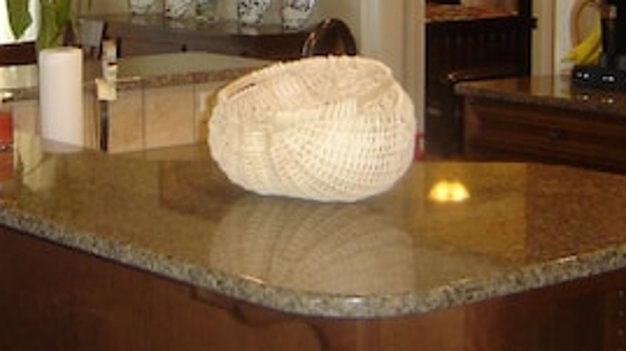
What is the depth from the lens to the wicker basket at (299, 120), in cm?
230.5
